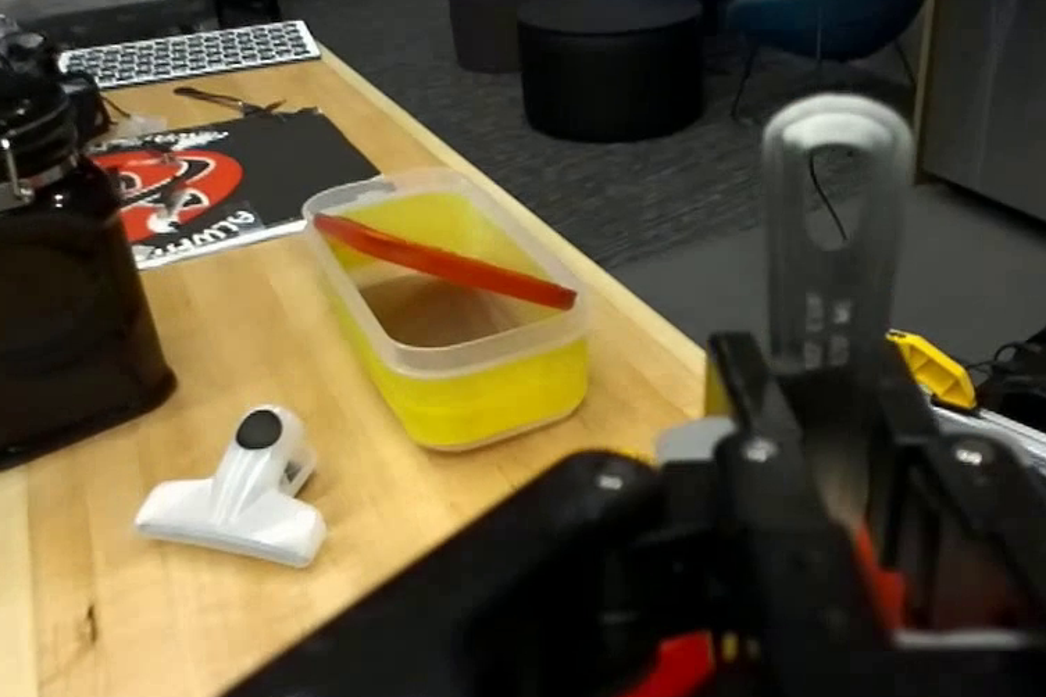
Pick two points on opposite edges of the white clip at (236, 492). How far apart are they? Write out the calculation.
Physical size ≈ 6.6 cm
Edge pixels: (225, 549), (254, 409)
Apparent size = √((254 − 225)² + (549 − 409)²) = 143 px
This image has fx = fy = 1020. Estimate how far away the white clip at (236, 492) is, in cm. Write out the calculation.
Distance = focal length × physical size ÷ apparent size = 1020 × 6.6 ÷ 143 = 47.1 cm
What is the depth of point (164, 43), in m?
1.29
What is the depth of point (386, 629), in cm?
9.3
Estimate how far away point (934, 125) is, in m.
3.24
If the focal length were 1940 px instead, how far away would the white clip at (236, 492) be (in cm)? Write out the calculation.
Distance = focal length × physical size ÷ apparent size = 1940 × 6.6 ÷ 143 = 89.5 cm
